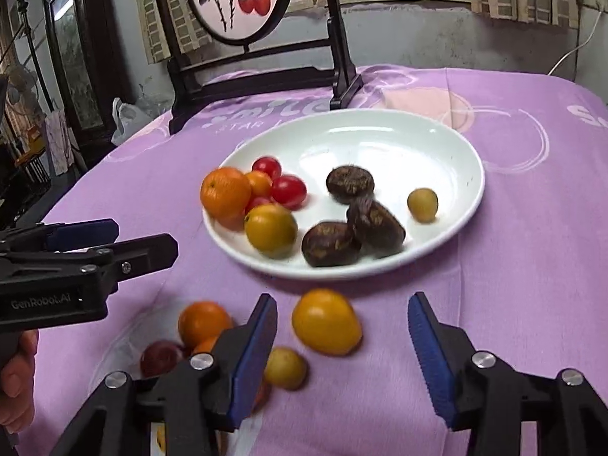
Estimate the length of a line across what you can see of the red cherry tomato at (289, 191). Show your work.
Actual span ~ 3.3 cm
Edges: (273, 181), (304, 200)
Apparent span = sqrt((304 - 273)**2 + (200 - 181)**2) = 36 px
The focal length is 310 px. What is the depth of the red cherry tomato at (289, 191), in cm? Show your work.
Distance = focal length * actual span / apparent span = 310 * 3.3 / 36 = 28.4 cm
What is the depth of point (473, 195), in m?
0.231
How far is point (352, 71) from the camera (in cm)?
50.1
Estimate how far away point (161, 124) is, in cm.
56.8
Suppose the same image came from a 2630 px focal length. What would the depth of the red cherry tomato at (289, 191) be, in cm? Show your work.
Distance = focal length * actual span / apparent span = 2630 * 3.3 / 36 = 241.1 cm
